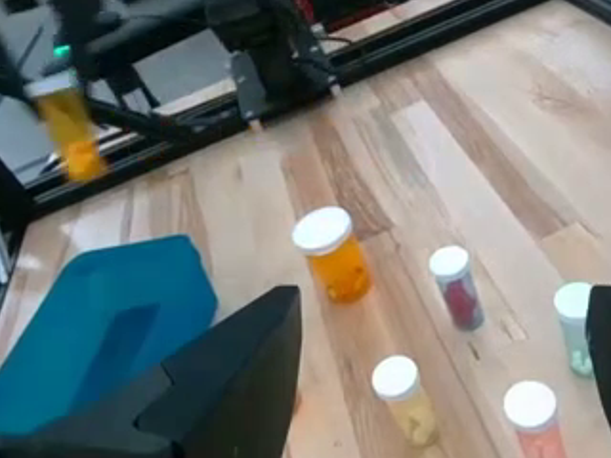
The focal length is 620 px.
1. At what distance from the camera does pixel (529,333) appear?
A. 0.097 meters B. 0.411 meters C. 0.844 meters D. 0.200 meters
B.
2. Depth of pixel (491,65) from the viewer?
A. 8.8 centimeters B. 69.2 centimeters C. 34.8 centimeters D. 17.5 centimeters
B.
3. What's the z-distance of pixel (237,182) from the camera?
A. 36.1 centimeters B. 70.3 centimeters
B.
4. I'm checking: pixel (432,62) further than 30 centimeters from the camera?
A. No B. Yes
B.
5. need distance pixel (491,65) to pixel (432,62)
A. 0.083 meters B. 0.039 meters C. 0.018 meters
A.
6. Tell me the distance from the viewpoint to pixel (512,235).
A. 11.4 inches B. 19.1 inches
B.
